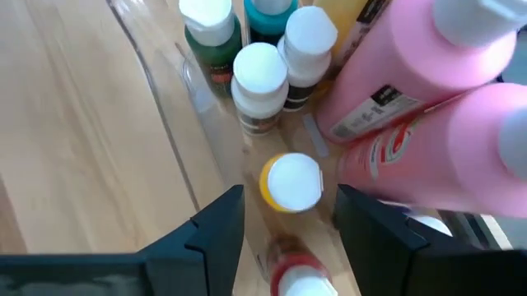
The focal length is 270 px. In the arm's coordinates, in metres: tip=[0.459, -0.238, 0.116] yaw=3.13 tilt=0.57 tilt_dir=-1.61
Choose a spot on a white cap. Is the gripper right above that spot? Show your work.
White cap: at (290, 182)
Spot straight below the gripper: (291, 194)
Error right in the picture ~ -0.001 m
Error up in the picture ~ 0.005 m
Picture right, in the arm's axes = (cos(yaw), sin(yaw)) = (cos(3.13), sin(3.13)) = (-1.000, 0.012)
Picture up, in the arm's axes = (-sin(yaw), cos(yaw)) = (-0.012, -1.000)
Move = error right * picture right + error up * picture up = -0.001 * (-1.000, 0.012) + 0.005 * (-0.012, -1.000) = (0.001, -0.005) m
Goal = tip + move = (0.459, -0.238) + (0.001, -0.005) = (0.460, -0.243) m
Length of the move = sqrt(0.001**2 + (-0.005)**2) = 0.005 m
Lined up (within 0.02 m)? 0.005 < 0.02, so yes
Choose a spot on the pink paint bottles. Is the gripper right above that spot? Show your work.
Pink paint bottles: at (420, 90)
Spot straight below the gripper: (291, 194)
Error right in the picture ~ 0.050 m
Error up in the picture ~ 0.040 m
Picture right, in the arm's axes = (cos(yaw), sin(yaw)) = (cos(3.13), sin(3.13)) = (-1.000, 0.012)
Picture up, in the arm's axes = (-sin(yaw), cos(yaw)) = (-0.012, -1.000)
Move = error right * picture right + error up * picture up = 0.050 * (-1.000, 0.012) + 0.040 * (-0.012, -1.000) = (-0.050, -0.039) m
Goal = tip + move = (0.459, -0.238) + (-0.050, -0.039) = (0.409, -0.277) m
Length of the move = sqrt((-0.050)**2 + (-0.039)**2) = 0.063 m
Lined up (within 0.02 m)? 0.063 >= 0.02, so no
